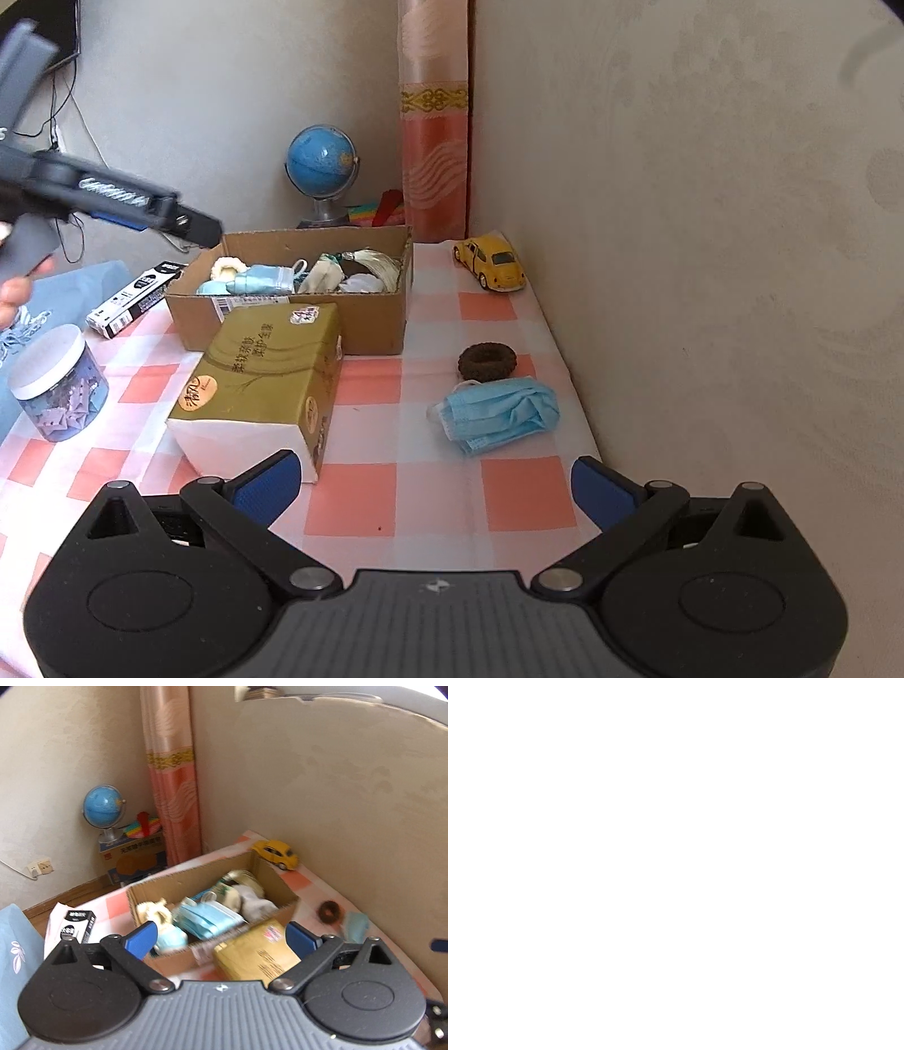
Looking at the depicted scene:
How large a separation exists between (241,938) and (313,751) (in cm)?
34.4

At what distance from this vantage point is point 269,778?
1.453 ft

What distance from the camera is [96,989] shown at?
2.02 inches

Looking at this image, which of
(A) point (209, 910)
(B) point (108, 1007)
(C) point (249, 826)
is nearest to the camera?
(B) point (108, 1007)

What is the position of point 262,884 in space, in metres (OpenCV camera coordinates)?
(0.072, 0.018, 0.368)

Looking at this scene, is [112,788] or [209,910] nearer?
[209,910]

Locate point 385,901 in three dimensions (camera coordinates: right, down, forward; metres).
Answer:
(0.288, 0.047, 0.282)

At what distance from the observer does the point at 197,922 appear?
0.249m

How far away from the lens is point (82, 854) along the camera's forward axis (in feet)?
3.347

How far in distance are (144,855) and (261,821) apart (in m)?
0.667

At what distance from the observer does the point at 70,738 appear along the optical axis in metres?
0.649

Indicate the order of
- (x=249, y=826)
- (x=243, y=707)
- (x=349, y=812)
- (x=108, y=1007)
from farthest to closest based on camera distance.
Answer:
(x=249, y=826), (x=243, y=707), (x=349, y=812), (x=108, y=1007)

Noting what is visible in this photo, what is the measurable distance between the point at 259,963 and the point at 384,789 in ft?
1.003

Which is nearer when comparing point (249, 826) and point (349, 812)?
point (349, 812)

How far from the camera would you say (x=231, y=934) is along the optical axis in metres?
0.246

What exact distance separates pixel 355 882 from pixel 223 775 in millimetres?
490

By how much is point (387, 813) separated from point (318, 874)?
0.208 metres

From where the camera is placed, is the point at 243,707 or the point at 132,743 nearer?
the point at 243,707

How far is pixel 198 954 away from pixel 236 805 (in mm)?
478

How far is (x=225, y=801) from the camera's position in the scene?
0.648 meters

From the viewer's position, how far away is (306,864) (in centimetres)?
43.7

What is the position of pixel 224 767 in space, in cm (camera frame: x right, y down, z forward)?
(0.7, -32.8, 58.3)

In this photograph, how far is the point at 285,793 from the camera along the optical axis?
41.6 cm
